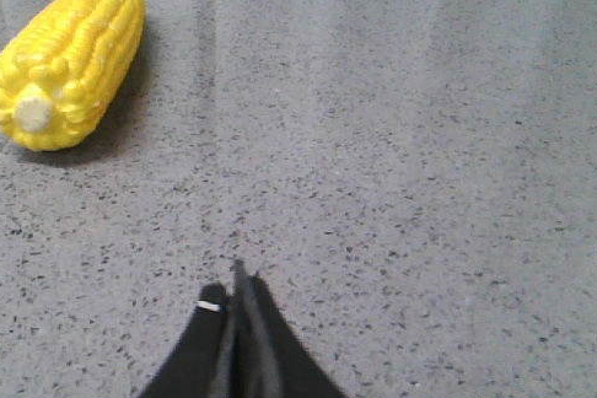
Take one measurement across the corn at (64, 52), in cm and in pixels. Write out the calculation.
Actual span ≈ 5.1 cm
Endpoints: (31, 19), (112, 100)
Span in pixels = √((112 − 31)² + (100 − 19)²) = 115 px
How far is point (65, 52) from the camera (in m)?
0.245
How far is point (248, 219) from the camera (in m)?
0.228
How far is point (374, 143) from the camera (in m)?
0.274
